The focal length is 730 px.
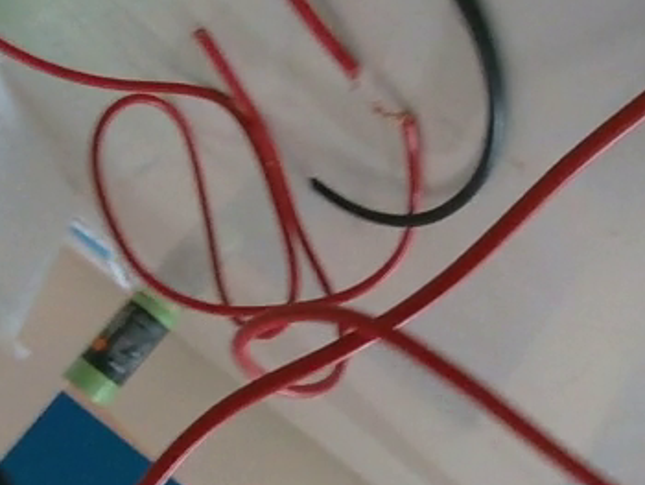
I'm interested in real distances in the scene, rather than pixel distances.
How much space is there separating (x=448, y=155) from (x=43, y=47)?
0.196 metres

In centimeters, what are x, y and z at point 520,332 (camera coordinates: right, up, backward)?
(5.6, -2.6, -20.3)

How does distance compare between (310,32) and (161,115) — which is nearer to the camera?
(310,32)

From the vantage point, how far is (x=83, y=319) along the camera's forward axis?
34.36 inches

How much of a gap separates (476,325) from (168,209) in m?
0.192

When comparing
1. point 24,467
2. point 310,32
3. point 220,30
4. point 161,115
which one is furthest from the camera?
point 24,467

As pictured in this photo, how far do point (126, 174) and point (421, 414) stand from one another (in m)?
0.189

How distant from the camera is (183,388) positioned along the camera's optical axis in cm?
84.4

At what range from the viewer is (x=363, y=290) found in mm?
208

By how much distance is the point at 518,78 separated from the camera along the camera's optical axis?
0.124 m

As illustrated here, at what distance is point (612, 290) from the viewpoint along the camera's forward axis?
0.505 ft

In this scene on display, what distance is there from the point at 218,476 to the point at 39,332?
0.903ft

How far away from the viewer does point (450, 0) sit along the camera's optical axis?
12.1 centimetres

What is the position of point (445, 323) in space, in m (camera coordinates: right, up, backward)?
(0.041, -0.027, -0.237)

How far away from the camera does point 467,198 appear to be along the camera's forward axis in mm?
157

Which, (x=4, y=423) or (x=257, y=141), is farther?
(x=4, y=423)

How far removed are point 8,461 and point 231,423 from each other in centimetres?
25.5

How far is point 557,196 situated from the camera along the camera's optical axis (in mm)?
142

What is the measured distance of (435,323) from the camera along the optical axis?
0.244m

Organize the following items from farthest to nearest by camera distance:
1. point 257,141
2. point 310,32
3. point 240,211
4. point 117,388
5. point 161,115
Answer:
point 117,388, point 240,211, point 161,115, point 257,141, point 310,32

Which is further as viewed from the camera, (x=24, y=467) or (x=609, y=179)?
(x=24, y=467)

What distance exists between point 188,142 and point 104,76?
3.4cm

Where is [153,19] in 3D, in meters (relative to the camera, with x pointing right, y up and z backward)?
(-0.045, 0.059, -0.203)
